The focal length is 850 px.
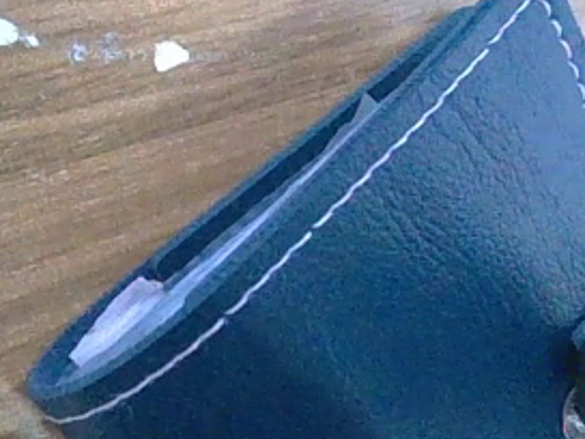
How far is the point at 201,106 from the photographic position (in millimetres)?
97

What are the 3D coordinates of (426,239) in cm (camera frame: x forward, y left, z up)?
(9.3, -1.5, -0.2)

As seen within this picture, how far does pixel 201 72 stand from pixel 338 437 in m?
0.043

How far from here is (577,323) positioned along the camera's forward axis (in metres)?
0.106

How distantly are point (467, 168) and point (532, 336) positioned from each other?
23mm

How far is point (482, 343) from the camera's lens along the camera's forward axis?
0.323 ft

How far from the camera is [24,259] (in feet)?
0.287

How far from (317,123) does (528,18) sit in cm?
2.7

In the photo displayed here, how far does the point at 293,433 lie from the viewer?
87 millimetres

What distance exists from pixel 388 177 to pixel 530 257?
2.3 centimetres

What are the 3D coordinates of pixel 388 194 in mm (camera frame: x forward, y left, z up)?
(90, -10, 3)

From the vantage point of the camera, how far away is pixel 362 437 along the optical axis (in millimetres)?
91

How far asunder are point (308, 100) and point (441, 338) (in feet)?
0.108

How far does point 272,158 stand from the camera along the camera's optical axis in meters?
0.101

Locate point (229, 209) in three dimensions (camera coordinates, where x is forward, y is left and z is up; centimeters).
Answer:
(9.6, 0.7, 0.1)

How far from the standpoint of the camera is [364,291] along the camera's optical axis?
0.090m

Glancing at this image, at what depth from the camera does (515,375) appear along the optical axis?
3.98 inches

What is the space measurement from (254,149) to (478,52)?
1.08 inches
